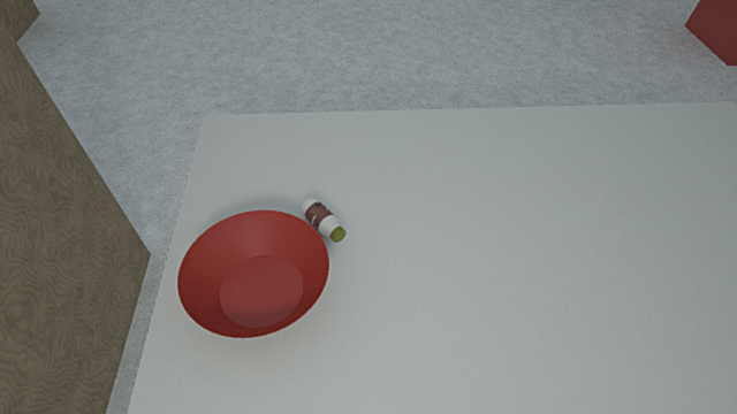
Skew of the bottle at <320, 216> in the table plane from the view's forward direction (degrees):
43
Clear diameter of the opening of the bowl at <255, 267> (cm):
23.8
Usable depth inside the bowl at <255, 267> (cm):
7.2
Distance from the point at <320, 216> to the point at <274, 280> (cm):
14.3
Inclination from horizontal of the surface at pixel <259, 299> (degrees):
0
